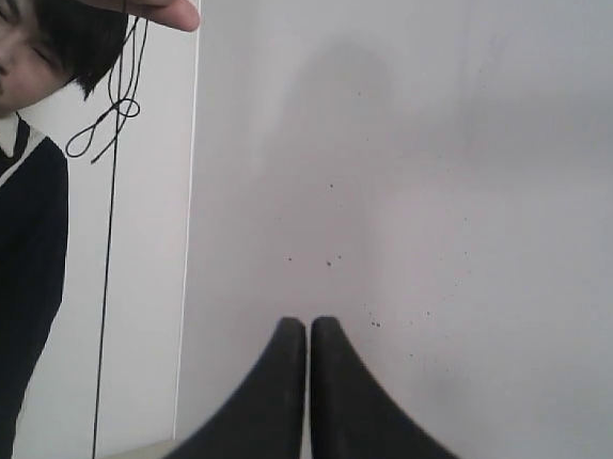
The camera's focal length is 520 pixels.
1. Of pixel (430, 168) and pixel (270, 1), which sits deeper in the scene?
pixel (270, 1)
2. Tell me the distance between the camera and pixel (244, 108). Report lengths in inches.
45.2 inches
3. Can you tell how far pixel (582, 212) is from the camera, in inches?
27.2 inches
4. is pixel (18, 330) closer than 20 inches to the camera
nope
5. what's the real distance pixel (582, 212) to pixel (18, 330)
Report lengths in inches.
31.0 inches
6. Depth of pixel (215, 370) from the viewer, in inches?
45.7 inches
